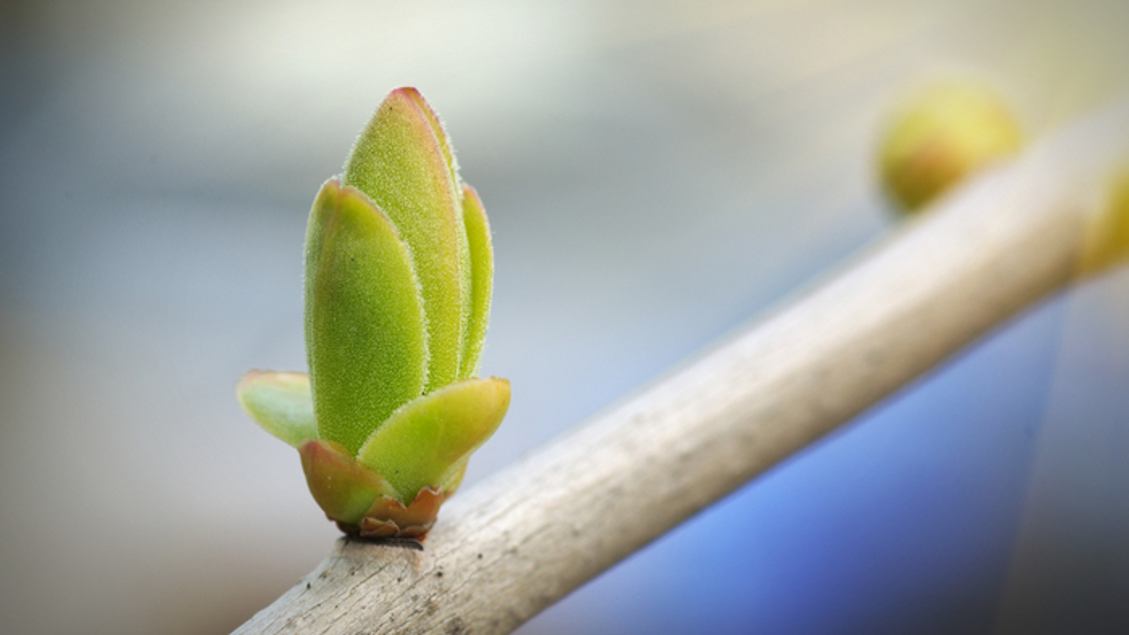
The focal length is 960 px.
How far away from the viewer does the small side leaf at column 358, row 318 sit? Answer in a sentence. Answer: The small side leaf at column 358, row 318 sits about 1.3 in away.
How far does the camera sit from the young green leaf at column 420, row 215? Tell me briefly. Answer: Somewhere near 1.3 in.
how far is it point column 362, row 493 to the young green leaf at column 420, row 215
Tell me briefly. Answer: Around 0.4 in.
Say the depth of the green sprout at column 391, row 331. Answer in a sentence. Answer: The green sprout at column 391, row 331 sits about 1.3 in away.
